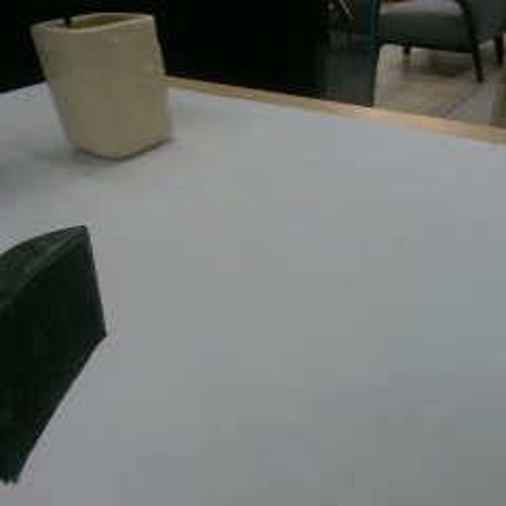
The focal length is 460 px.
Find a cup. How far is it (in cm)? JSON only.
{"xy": [100, 53], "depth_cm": 35.8}
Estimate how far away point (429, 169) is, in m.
0.373
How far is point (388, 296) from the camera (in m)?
0.245
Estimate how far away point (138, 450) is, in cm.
17.7
